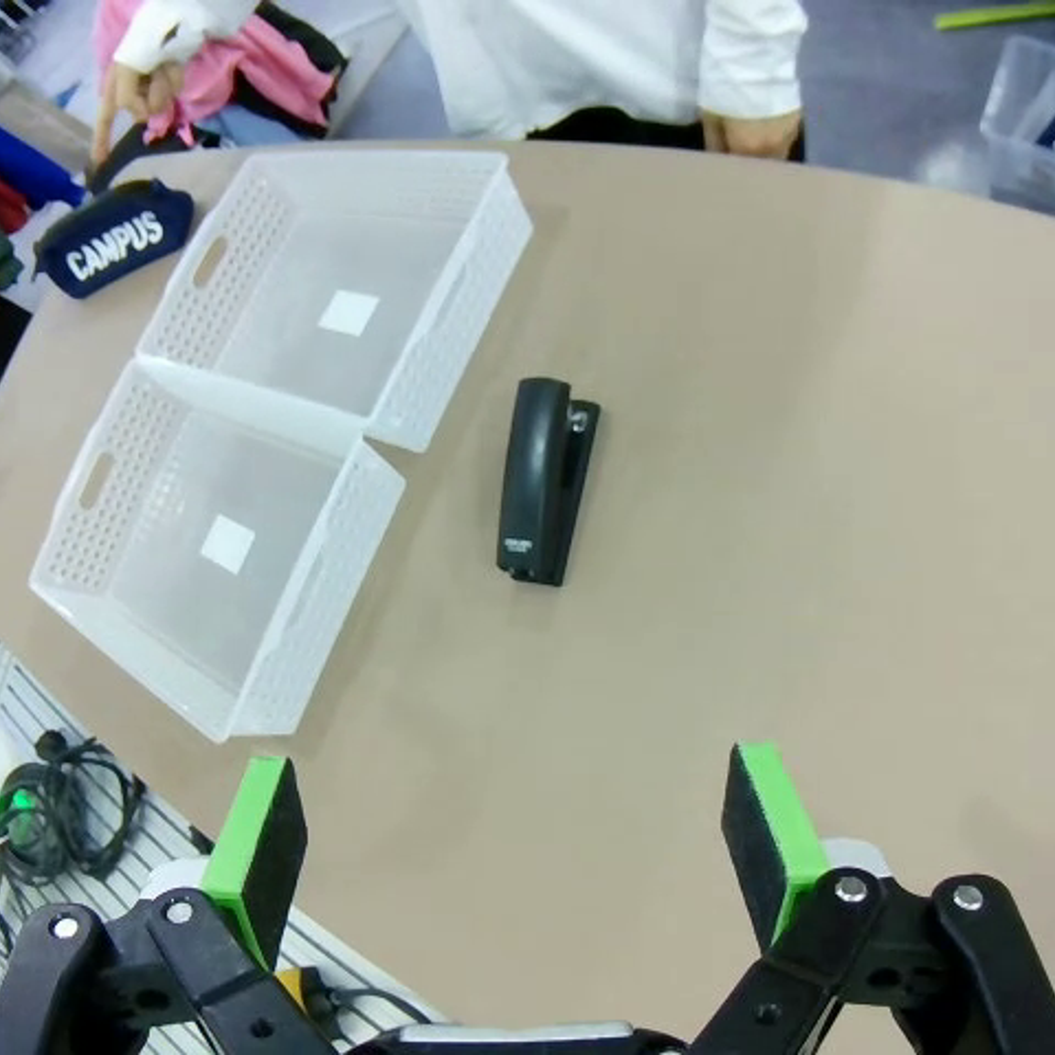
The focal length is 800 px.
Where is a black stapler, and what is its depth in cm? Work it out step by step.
Position in the image: (552, 427)
Edges: (523, 581), (562, 383)
Span in the image = sqrt((562 - 523)**2 + (581 - 383)**2) = 202 px
Actual span ~ 11.6 cm
Depth = focal length * actual span / span in the image = 800 * 11.6 / 202 = 45.9 cm
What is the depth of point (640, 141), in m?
0.69
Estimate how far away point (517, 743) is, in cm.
45.6
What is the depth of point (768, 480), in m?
0.44
